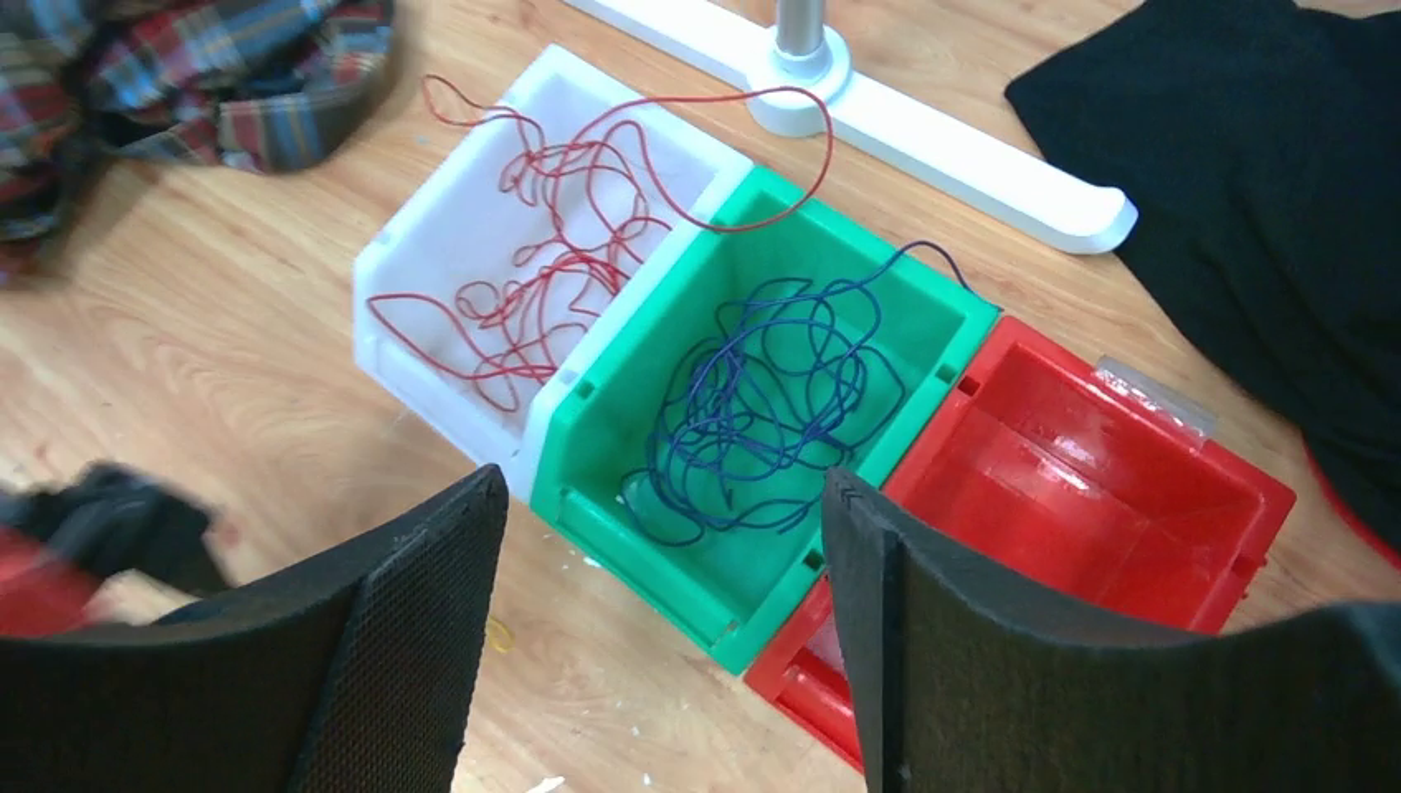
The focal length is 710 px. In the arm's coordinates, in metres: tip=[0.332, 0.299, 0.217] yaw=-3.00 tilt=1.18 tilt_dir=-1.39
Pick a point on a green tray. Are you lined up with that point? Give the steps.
Green tray: pixel (727, 610)
Going straight down, the gripper lands at: (724, 561)
Gap right in the picture ≈ 0.003 m
Gap up in the picture ≈ -0.024 m
Picture right, in the arm's axes = (cos(yaw), sin(yaw)) = (cos(-3.00), sin(-3.00)) = (-0.990, -0.141)
Picture up, in the arm's axes = (-sin(yaw), cos(yaw)) = (0.141, -0.990)
Move = gap right × picture right + gap up × picture up = 0.003 × (-0.990, -0.141) + (-0.024) × (0.141, -0.990) = (-0.006, 0.023) m
Target = tip + move = (0.332, 0.299) + (-0.006, 0.023) = (0.326, 0.322) m
Length of the move = √((-0.006)² + 0.023²) = 0.024 m
Lined up (within 0.02 m)? 0.024 ≥ 0.02, so no
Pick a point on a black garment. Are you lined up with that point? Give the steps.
Black garment: pixel (1218, 108)
Going straight down, the gripper lands at: (724, 561)
Gap right in the picture ≈ 0.241 m
Gap up in the picture ≈ 0.204 m
Picture right, in the arm's axes = (cos(yaw), sin(yaw)) = (cos(-3.00), sin(-3.00)) = (-0.990, -0.141)
Picture up, in the arm's axes = (-sin(yaw), cos(yaw)) = (0.141, -0.990)
Move = gap right × picture right + gap up × picture up = 0.241 × (-0.990, -0.141) + 0.204 × (0.141, -0.990) = (-0.210, -0.236) m
Target = tip + move = (0.332, 0.299) + (-0.210, -0.236) = (0.122, 0.063) m
Length of the move = √((-0.210)² + (-0.236)²) = 0.316 m
Lined up (within 0.02 m)? 0.316 ≥ 0.02, so no
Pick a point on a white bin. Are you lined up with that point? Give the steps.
White bin: pixel (450, 238)
Going straight down, the gripper lands at: (724, 561)
Gap right in the picture ≈ -0.128 m
Gap up in the picture ≈ 0.150 m
Picture right, in the arm's axes = (cos(yaw), sin(yaw)) = (cos(-3.00), sin(-3.00)) = (-0.990, -0.141)
Picture up, in the arm's axes = (-sin(yaw), cos(yaw)) = (0.141, -0.990)
Move = gap right × picture right + gap up × picture up = -0.128 × (-0.990, -0.141) + 0.150 × (0.141, -0.990) = (0.148, -0.130) m
Target = tip + move = (0.332, 0.299) + (0.148, -0.130) = (0.480, 0.169) m
Length of the move = √(0.148² + (-0.130)²) = 0.197 m
Lined up (within 0.02 m)? 0.197 ≥ 0.02, so no
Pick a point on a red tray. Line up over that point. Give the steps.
Red tray: pixel (1053, 471)
Going straight down, the gripper lands at: (724, 561)
Gap right in the picture ≈ 0.156 m
Gap up in the picture ≈ 0.039 m
Picture right, in the arm's axes = (cos(yaw), sin(yaw)) = (cos(-3.00), sin(-3.00)) = (-0.990, -0.141)
Picture up, in the arm's axes = (-sin(yaw), cos(yaw)) = (0.141, -0.990)
Move = gap right × picture right + gap up × picture up = 0.156 × (-0.990, -0.141) + 0.039 × (0.141, -0.990) = (-0.149, -0.061) m
Target = tip + move = (0.332, 0.299) + (-0.149, -0.061) = (0.183, 0.238) m
Length of the move = √((-0.149)² + (-0.061)²) = 0.161 m
Lined up before the move (within 0.02 m)? 0.161 ≥ 0.02, so no
